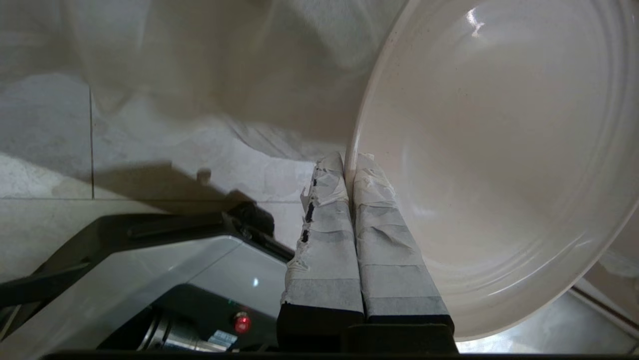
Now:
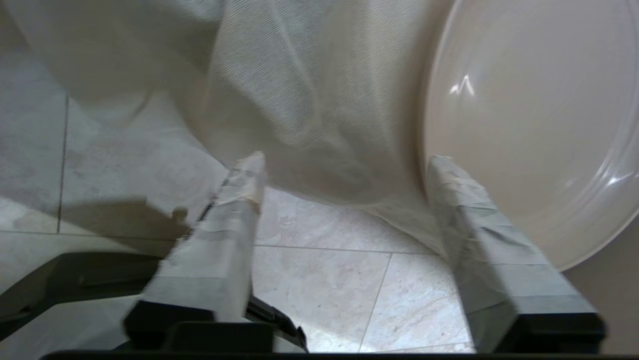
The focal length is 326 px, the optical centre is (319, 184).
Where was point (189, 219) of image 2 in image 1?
[213, 180]
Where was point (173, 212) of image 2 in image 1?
[198, 173]
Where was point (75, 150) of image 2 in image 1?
[101, 117]
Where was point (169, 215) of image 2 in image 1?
[194, 176]
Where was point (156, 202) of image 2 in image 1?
[181, 165]
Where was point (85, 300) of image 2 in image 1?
[137, 249]
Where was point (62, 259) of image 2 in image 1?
[102, 220]
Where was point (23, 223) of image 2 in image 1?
[61, 190]
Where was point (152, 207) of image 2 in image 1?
[177, 170]
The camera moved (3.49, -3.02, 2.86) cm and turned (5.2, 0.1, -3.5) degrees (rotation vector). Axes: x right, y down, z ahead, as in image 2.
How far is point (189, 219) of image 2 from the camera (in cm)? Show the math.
In image 1: (213, 180)
Lens distortion: small
Corrected for the turn = (213, 180) rotated by (-5.2, -0.1, 3.5) degrees = (212, 203)
Shift in x = 212 − 189 = 23 px
Pixels from centre = 212 − 319 = -107 px
Depth = (focal length × move right − pixels from centre × move ahead) ÷ shift = (326 × 3.49 − (-107) × 2.86) ÷ 23 = (1137.74 − (-306.02)) ÷ 23 = 1443.76 ÷ 23 = 62.8 cm
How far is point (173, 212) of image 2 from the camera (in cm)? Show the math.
In image 1: (198, 173)
Lens distortion: small
Corrected for the turn = (198, 173) rotated by (-5.2, -0.1, 3.5) degrees = (197, 195)
Shift in x = 197 − 173 = 24 px
Pixels from centre = 197 − 319 = -122 px
Depth = (focal length × move right − pixels from centre × move ahead) ÷ shift = (326 × 3.49 − (-122) × 2.86) ÷ 24 = (1137.74 − (-348.92)) ÷ 24 = 1486.66 ÷ 24 = 61.9 cm
